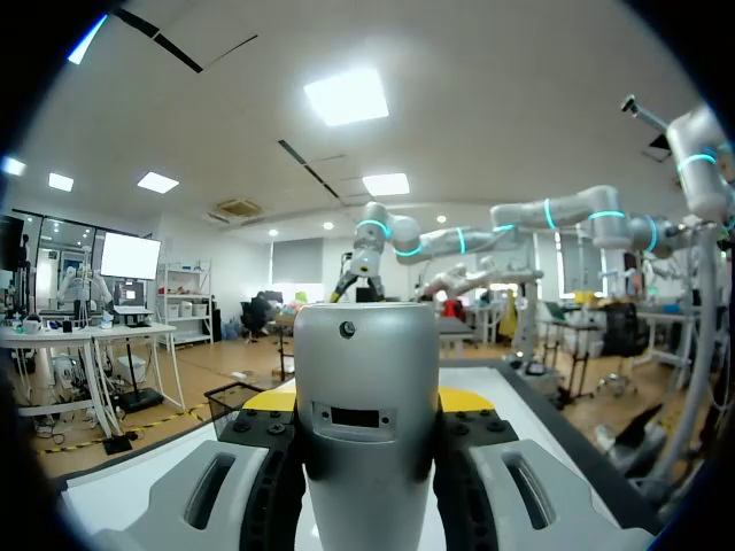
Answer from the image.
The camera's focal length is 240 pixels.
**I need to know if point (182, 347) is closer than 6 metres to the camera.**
Yep.

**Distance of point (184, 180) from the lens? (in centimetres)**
248.9 centimetres.

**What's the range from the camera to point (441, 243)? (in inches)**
32.0 inches.

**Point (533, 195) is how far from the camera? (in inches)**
127.5 inches.

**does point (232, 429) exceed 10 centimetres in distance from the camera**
Nope.

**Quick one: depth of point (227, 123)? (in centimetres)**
167.4 centimetres.

